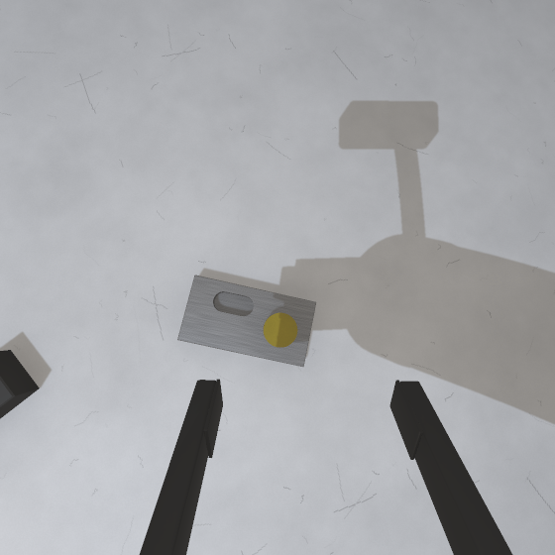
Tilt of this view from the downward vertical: 10 deg
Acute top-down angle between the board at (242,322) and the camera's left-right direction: 12 deg
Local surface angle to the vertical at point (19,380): 0 deg
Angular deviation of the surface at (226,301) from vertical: 90 deg
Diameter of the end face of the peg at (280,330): 2 centimeters
